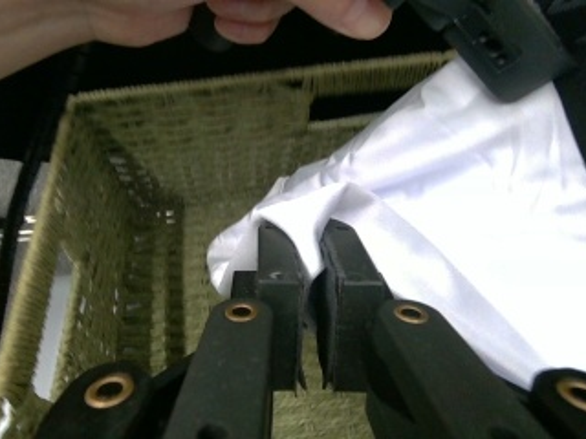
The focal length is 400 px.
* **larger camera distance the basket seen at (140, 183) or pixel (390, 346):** The basket seen at (140, 183)
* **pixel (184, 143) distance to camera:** 27.5 cm
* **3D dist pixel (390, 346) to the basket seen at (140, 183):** 27.2 cm
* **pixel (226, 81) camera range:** 24.5 cm
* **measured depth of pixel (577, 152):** 11.6 cm
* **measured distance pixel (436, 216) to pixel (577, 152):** 4.4 cm
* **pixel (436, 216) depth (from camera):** 11.1 cm
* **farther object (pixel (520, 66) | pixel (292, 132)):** Pixel (292, 132)
